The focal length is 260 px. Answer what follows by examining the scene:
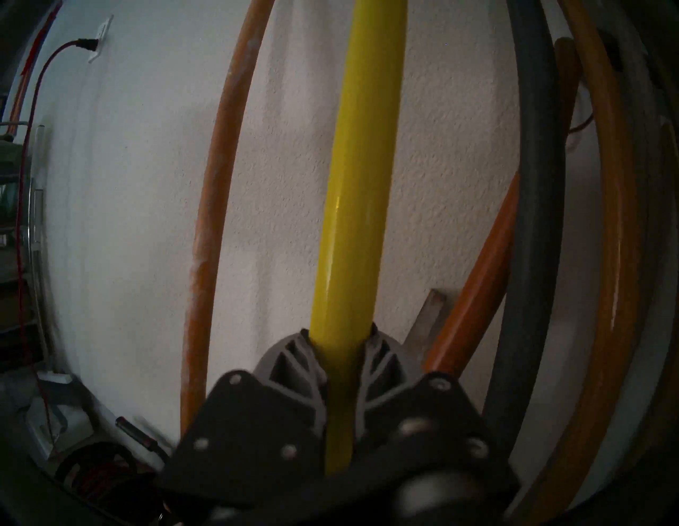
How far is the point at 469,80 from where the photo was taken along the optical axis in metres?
0.224

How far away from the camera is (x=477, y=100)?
0.737 feet

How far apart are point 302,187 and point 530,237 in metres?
0.228

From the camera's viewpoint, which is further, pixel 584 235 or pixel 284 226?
pixel 284 226

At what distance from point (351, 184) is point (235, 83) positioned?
204mm

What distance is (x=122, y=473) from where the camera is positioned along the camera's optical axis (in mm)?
448

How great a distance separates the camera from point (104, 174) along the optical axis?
0.427 m

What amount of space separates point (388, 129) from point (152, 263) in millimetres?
453

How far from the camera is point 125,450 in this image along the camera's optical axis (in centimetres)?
50.2

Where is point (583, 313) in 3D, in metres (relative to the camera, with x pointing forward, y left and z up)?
(0.214, -0.245, -0.056)

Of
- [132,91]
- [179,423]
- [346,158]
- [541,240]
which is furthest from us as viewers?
[179,423]

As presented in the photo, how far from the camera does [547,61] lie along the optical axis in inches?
5.33

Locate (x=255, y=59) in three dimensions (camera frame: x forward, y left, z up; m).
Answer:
(0.226, 0.078, 0.192)

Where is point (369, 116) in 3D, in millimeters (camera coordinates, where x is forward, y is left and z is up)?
(95, -13, 54)

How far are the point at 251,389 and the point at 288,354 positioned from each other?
2.1cm

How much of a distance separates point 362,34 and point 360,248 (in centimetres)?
8.9

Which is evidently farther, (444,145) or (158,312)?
(158,312)

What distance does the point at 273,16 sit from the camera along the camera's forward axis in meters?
0.275

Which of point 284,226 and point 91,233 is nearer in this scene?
point 284,226

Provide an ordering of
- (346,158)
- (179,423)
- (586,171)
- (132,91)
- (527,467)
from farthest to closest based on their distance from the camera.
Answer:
1. (179,423)
2. (132,91)
3. (527,467)
4. (586,171)
5. (346,158)

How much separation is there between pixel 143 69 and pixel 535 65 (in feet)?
1.807

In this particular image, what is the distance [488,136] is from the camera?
0.227 m

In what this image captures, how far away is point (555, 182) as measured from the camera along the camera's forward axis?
141 millimetres
